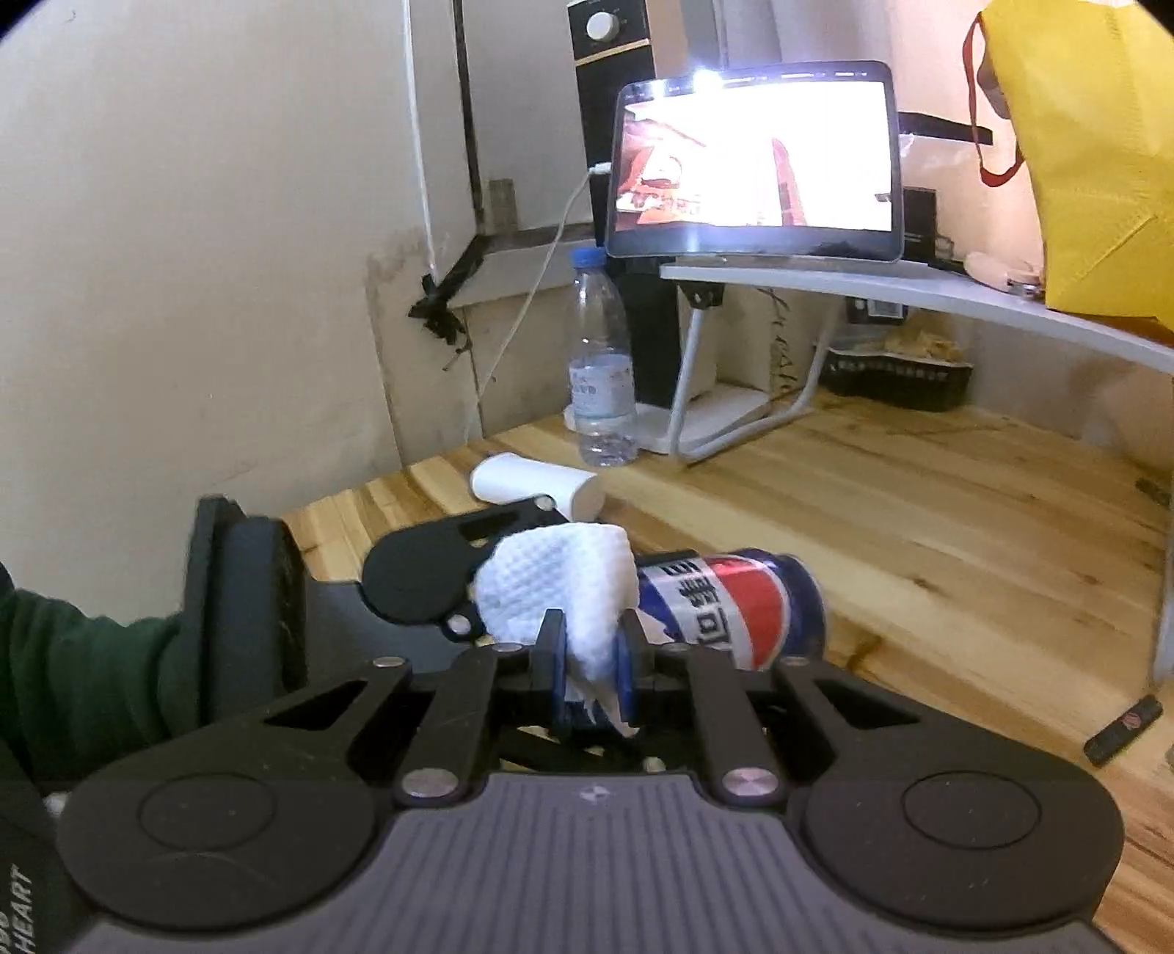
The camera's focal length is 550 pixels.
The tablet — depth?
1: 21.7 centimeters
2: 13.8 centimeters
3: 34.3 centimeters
3
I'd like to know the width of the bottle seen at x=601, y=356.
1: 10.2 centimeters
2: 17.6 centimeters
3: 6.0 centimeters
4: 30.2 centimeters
3
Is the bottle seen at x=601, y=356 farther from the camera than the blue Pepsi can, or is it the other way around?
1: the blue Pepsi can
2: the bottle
2
